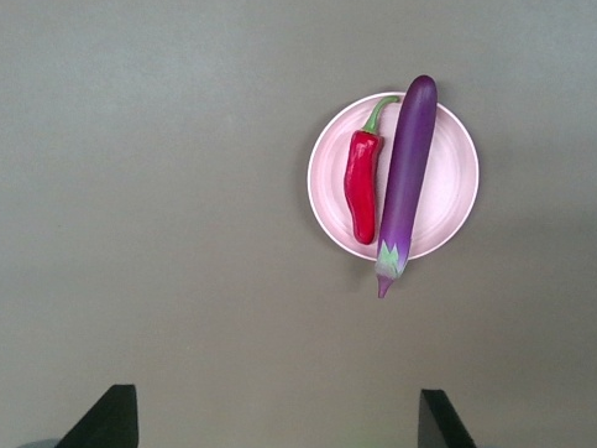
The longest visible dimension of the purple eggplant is 259mm.
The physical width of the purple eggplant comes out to 38mm.
